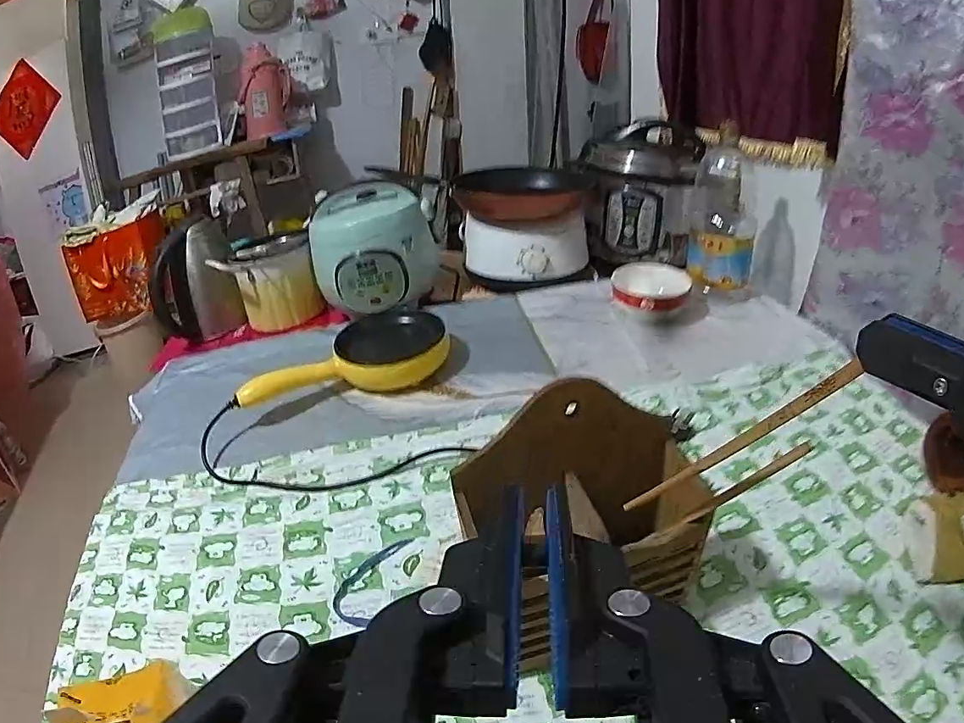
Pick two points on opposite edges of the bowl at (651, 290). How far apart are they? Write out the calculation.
Physical span ≈ 12.4 cm
Edge pixels: (611, 277), (690, 298)
Span in pixels = sqrt((690 - 611)^2 + (298 - 277)^2) = 82 px
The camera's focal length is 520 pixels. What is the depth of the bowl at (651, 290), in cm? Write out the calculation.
Distance from the camera = focal length * physical span / span in pixels = 520 * 12.4 / 82 = 78.6 cm
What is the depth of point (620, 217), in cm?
88.9
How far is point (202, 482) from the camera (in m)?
0.483
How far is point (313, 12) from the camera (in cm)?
168.4
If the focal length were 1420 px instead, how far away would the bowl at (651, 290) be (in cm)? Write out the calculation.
Distance from the camera = focal length * physical span / span in pixels = 1420 * 12.4 / 82 = 214.7 cm
